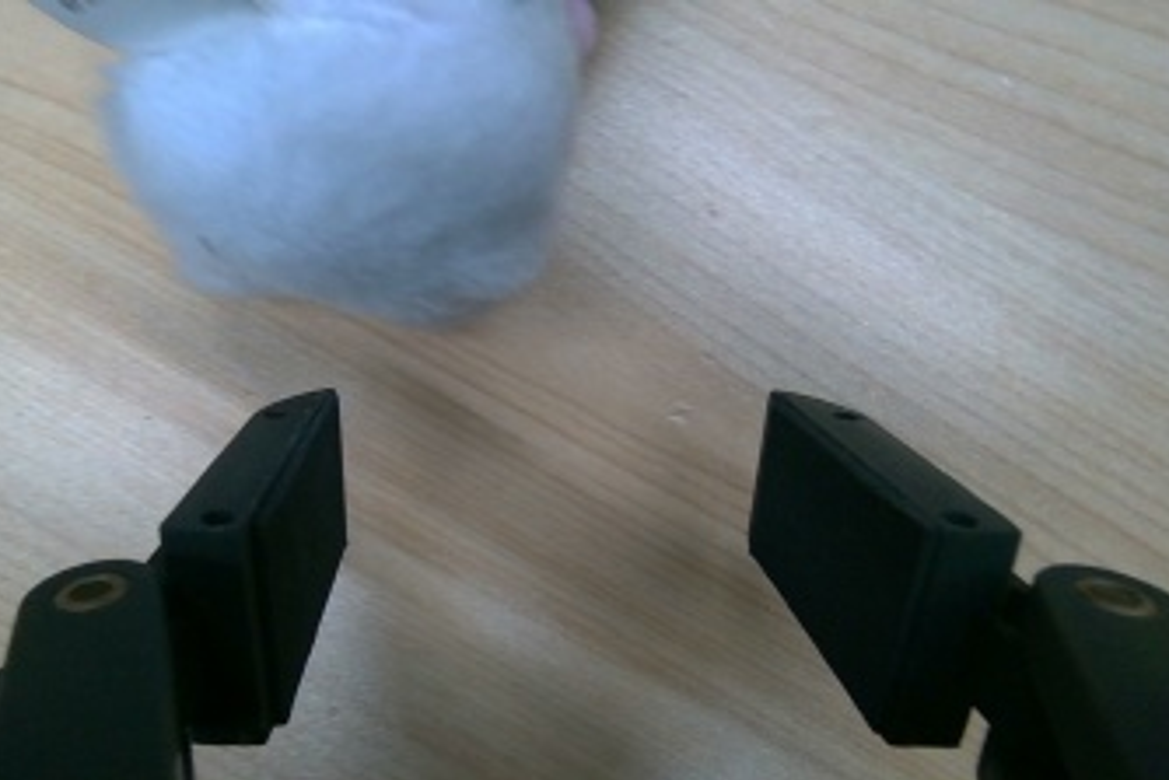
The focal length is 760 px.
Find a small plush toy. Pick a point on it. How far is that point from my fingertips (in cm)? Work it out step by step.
Where the fingertips would meet: pixel (548, 463), depth ~ 11.2 cm
Small plush toy: pixel (337, 131), depth ~ 7.0 cm
Ahead = object depth - fingertip depth = 7.0 - 11.2 = -4.2 cm
Right of the fingertips ~ -2.3 cm
Down from the fingertips ~ -3.3 cm
Distance = sqrt(ahead**2 + right**2 + down**2) = sqrt((-4.2)**2 + (-2.3)**2 + (-3.3)**2) = 5.8 cm
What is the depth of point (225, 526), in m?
0.066
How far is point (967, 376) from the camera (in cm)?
11.8
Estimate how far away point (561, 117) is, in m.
0.082
